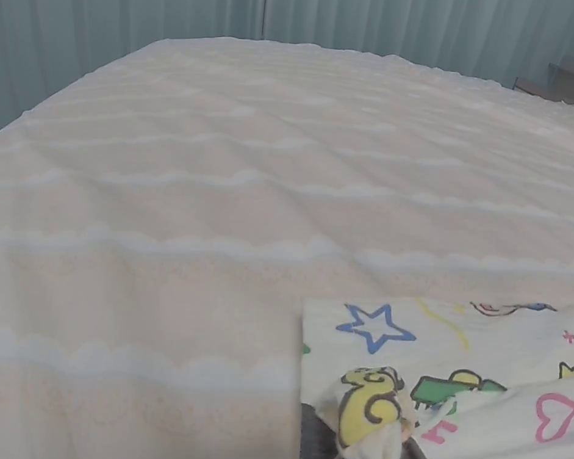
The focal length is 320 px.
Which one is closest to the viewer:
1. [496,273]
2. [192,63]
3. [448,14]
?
[496,273]

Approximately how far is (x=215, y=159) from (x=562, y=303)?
11.18 inches

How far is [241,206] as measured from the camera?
217 mm

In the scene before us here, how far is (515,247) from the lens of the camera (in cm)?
19.1

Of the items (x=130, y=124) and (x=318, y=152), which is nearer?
(x=318, y=152)

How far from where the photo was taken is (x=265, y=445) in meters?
0.098

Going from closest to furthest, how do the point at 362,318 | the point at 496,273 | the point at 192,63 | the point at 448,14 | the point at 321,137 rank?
the point at 362,318 < the point at 496,273 < the point at 321,137 < the point at 192,63 < the point at 448,14

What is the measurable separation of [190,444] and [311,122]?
0.330 meters

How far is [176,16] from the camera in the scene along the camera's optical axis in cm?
111.9

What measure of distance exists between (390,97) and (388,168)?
29.1cm

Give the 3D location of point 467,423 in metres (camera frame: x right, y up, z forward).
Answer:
(0.058, -0.066, 0.082)

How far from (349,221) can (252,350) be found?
11.0 cm

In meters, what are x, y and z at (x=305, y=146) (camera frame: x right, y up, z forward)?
(0.015, 0.079, 0.301)

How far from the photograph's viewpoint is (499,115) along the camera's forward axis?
0.526 m

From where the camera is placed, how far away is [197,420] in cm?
10.7

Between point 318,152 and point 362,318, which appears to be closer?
point 362,318

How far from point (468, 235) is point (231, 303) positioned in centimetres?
16.6

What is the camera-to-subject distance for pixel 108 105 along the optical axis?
41.3 cm

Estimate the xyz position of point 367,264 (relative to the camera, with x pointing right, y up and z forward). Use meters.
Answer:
(0.045, -0.020, 0.175)

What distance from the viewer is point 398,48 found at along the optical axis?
1.240 m

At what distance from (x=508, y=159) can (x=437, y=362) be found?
14.07 inches

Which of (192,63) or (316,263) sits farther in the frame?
(192,63)

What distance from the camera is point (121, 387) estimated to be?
4.57 inches
